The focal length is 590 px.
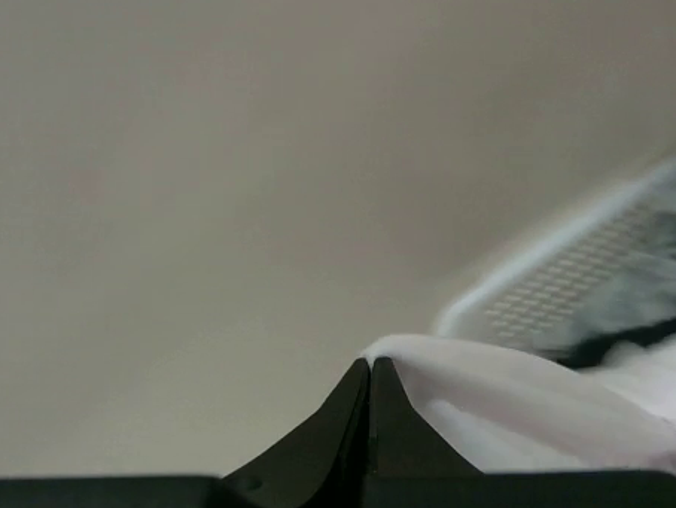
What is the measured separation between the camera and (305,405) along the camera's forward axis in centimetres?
51.2

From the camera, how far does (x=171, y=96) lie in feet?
1.055

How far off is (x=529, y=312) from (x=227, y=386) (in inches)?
9.75

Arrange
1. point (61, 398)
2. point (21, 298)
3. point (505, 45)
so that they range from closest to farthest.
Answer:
point (505, 45)
point (21, 298)
point (61, 398)

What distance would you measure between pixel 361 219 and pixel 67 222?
0.584ft

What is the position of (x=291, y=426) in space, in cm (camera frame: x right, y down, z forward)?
(-4.2, 15.6, 52.6)

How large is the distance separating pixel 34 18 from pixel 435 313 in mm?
331

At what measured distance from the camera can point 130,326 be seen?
40.9 centimetres

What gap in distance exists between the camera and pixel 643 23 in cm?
35.8

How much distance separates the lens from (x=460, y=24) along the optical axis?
334 mm

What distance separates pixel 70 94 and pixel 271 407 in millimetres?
295

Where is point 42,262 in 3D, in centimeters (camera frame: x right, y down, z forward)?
(-17.5, 0.6, 36.3)

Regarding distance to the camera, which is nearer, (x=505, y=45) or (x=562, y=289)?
(x=505, y=45)

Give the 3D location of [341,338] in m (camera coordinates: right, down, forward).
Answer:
(0.004, 0.068, 0.470)

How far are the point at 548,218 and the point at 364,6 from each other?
22.3 cm

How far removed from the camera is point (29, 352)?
1.317ft

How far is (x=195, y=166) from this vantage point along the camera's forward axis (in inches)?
13.74

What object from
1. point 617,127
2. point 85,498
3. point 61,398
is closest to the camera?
point 85,498

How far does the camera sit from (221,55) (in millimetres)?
315

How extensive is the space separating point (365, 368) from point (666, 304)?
1.126 feet

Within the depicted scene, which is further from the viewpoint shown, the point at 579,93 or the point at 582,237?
the point at 582,237

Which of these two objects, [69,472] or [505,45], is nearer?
[505,45]

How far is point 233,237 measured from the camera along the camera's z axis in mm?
386
